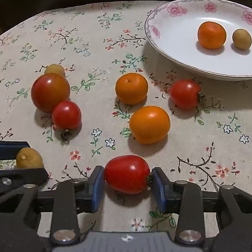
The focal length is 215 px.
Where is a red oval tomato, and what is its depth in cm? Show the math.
Location: (127, 174)
Opposite edges: (127, 154), (127, 194)
Apparent size = 194 − 154 = 40 px
Real size ≈ 2.7 cm
Depth = focal length × real size / apparent size = 215 × 2.7 / 40 = 14.5 cm
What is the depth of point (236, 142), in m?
0.175
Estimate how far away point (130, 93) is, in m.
0.203
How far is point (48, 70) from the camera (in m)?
0.234
